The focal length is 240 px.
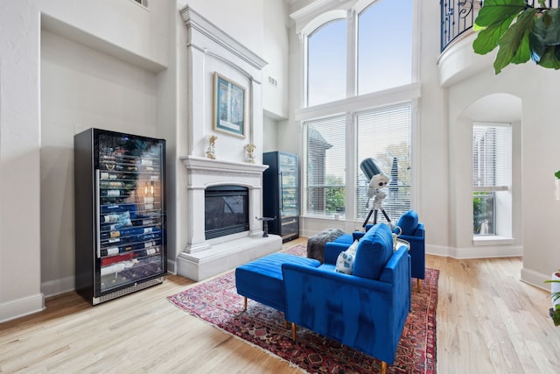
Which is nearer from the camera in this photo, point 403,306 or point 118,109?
point 403,306

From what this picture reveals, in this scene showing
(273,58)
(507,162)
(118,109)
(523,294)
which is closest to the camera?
(523,294)

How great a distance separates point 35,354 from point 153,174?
6.08 feet

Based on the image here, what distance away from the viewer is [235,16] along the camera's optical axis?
406 cm

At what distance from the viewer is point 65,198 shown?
2.75 metres

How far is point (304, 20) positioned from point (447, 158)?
4.46m

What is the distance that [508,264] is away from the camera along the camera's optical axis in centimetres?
363

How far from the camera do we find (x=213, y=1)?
12.0 feet

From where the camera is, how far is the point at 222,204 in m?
3.93

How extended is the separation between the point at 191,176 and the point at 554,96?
14.7 ft

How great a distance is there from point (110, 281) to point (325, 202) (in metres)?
4.13

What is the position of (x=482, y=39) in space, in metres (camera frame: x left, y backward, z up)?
(-0.89, -1.04, 0.64)

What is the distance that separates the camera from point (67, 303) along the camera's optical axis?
8.07 ft

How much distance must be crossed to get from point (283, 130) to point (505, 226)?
4832 millimetres

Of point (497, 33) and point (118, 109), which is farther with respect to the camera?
point (118, 109)

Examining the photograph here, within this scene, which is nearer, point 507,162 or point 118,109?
point 118,109

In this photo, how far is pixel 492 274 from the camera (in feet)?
10.5

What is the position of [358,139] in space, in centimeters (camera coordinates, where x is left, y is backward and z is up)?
(-166, -503, 100)

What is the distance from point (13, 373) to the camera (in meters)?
1.55

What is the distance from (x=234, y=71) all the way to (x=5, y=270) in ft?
12.2

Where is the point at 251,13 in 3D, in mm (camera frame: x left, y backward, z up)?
(526, -4398, 3203)

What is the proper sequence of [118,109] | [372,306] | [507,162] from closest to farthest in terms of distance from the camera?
[372,306] < [118,109] < [507,162]

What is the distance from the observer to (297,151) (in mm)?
5844
